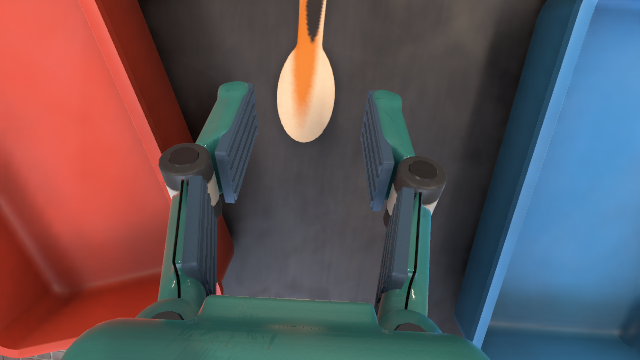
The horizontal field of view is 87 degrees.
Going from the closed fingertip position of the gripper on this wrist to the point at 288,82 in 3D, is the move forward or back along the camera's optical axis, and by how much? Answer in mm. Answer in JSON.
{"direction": "forward", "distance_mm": 46}

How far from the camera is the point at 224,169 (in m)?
0.109

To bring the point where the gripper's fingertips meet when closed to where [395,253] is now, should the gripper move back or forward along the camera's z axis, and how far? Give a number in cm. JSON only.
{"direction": "back", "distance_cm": 5.3}

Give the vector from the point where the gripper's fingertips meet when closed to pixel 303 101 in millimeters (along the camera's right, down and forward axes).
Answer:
(-5, -23, 50)

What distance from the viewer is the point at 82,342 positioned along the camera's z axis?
2.06 inches

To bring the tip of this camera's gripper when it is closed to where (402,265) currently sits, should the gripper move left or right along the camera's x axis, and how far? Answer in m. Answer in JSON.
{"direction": "right", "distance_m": 0.024}

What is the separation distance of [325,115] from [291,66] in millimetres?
31

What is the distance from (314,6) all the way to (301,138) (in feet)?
0.221

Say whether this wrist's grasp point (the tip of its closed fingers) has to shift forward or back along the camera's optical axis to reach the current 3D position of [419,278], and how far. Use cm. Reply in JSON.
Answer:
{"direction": "back", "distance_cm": 5.1}

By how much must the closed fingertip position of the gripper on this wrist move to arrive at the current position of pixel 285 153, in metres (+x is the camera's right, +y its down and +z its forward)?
(-0.016, 0.004, 0.062)

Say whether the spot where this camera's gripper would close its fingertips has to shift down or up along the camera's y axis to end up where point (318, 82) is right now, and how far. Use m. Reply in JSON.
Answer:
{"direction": "up", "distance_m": 0.032}

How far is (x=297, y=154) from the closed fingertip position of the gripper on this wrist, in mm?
63

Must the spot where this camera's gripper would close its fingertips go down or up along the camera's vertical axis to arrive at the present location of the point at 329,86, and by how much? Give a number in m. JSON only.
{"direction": "up", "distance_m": 0.030}

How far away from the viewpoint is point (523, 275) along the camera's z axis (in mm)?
222

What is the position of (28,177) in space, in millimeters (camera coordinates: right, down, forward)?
(-171, -1, 199)

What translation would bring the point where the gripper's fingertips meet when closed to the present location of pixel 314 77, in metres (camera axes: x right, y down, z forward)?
(0.002, -0.035, 0.046)

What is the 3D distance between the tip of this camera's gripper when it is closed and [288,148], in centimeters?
6.3

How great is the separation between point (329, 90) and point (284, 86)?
2.4 cm

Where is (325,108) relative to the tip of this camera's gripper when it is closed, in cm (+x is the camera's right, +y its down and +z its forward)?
(0.7, -1.9, 5.0)

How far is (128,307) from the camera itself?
0.196 metres
